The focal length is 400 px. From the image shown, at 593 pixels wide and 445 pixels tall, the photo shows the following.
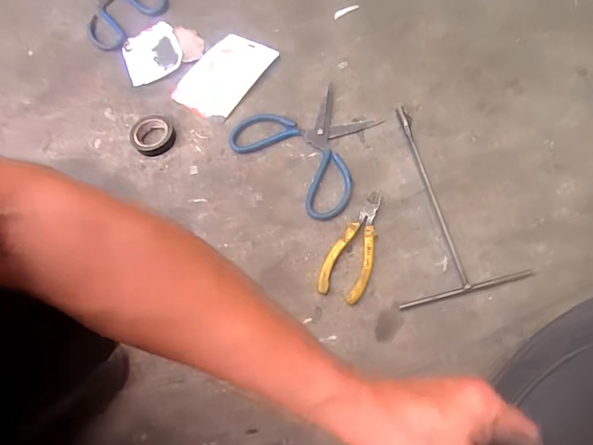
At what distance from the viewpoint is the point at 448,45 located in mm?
625

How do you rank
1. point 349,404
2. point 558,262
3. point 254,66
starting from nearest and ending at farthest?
point 349,404, point 558,262, point 254,66

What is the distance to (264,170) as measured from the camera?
58.5cm

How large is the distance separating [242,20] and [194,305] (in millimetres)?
627

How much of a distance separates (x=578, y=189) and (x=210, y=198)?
0.51 m

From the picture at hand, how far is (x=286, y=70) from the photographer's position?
655 millimetres

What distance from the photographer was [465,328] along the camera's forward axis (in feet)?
1.55

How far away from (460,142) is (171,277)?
19.18 inches

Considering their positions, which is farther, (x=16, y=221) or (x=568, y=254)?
(x=568, y=254)

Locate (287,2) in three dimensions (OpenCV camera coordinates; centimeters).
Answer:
(-1.3, -38.2, 70.5)

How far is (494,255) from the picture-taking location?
0.50 metres

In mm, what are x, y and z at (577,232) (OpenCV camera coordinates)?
(371, 13, 498)

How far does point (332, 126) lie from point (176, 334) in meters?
0.45

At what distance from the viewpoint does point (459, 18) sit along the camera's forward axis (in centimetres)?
63.2

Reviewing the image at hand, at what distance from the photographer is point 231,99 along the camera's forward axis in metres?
0.67

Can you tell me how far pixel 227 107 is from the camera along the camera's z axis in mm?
672

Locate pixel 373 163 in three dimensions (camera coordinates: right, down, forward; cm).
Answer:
(11.1, -8.5, 56.9)

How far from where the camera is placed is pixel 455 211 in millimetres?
520

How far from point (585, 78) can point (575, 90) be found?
3.0 centimetres

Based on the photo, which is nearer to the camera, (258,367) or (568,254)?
(258,367)

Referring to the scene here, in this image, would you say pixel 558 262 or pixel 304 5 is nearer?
pixel 558 262

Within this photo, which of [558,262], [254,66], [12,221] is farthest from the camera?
[254,66]

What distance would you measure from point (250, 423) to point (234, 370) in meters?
0.29
